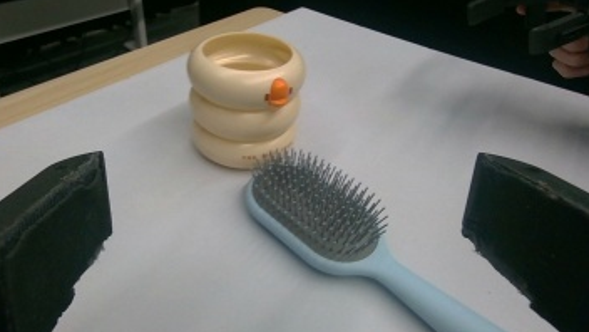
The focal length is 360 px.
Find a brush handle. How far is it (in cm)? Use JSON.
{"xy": [457, 322], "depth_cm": 22.4}
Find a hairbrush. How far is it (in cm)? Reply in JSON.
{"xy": [307, 202], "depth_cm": 27.5}
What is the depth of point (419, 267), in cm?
26.7
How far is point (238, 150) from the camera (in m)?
0.317
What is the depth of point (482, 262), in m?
0.274
